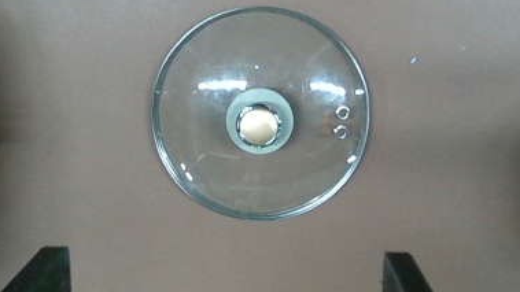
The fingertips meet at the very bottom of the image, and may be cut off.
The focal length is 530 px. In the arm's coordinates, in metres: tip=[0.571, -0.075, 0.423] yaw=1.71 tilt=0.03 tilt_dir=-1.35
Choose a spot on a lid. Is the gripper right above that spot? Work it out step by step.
Lid: pixel (261, 98)
Spot straight below the gripper: (263, 109)
Offset right in the image ≈ -0.002 m
Offset up in the image ≈ 0.008 m
Image right, in the arm's axes = (cos(yaw), sin(yaw)) = (cos(1.71), sin(1.71)) = (-0.139, 0.990)
Image up, in the arm's axes = (-sin(yaw), cos(yaw)) = (-0.990, -0.139)
Move = offset right * image right + offset up * image up = -0.002 * (-0.139, 0.990) + 0.008 * (-0.990, -0.139) = (-0.008, -0.003) m
Goal = tip + move = (0.571, -0.075) + (-0.008, -0.003) = (0.563, -0.078) m
Distance to move = sqrt((-0.008)^2 + (-0.003)^2) = 0.009 m
Lined up (within 0.02 m)? 0.009 < 0.02, so yes
